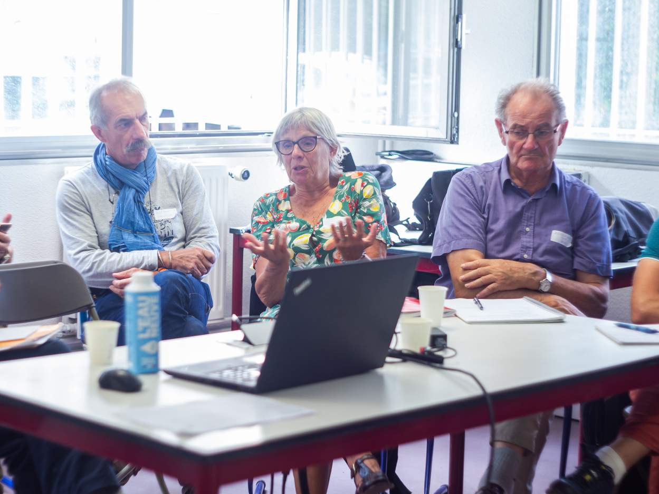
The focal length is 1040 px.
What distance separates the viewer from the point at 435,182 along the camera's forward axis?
3.93 metres

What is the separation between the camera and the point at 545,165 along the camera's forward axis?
3.26m

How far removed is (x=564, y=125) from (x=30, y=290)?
1.72 metres

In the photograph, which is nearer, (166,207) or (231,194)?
(166,207)

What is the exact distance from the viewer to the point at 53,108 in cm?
436

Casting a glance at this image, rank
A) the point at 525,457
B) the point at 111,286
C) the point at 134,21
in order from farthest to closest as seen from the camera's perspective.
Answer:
the point at 134,21, the point at 111,286, the point at 525,457

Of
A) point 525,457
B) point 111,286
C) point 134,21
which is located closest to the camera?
point 525,457

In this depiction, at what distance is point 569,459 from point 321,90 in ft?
6.91

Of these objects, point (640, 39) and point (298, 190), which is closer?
point (298, 190)

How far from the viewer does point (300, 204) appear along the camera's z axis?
3394 mm

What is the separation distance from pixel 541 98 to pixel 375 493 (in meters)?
1.31

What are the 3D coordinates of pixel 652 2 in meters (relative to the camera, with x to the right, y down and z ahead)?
(1.40, -1.06, 4.55)

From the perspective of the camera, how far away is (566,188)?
10.8ft

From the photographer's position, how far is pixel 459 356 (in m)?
2.19

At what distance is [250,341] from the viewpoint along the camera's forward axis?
223 cm

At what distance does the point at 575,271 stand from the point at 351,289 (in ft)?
5.20

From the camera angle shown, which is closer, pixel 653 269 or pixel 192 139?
pixel 653 269

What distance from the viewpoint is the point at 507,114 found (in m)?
3.29

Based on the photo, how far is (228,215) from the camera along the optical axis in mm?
4762

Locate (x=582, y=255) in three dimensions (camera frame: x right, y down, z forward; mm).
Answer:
(784, 28, 3254)

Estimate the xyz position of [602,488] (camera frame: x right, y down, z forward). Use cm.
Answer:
(65, 58, 250)

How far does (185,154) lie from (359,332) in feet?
9.69

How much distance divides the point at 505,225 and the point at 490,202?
0.09 m
